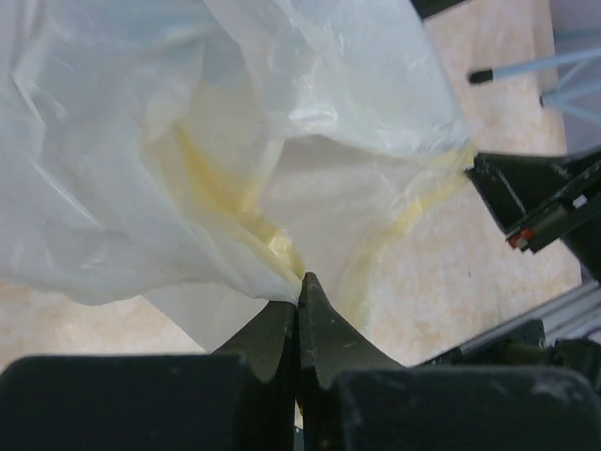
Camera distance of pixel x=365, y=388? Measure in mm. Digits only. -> 32
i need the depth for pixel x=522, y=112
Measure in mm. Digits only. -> 635
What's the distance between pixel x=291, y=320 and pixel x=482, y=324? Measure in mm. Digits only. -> 551
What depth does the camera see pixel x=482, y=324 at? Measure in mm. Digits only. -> 578
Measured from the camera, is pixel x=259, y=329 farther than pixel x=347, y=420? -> Yes
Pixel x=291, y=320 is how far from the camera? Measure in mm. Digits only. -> 101
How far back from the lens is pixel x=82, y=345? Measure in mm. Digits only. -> 328
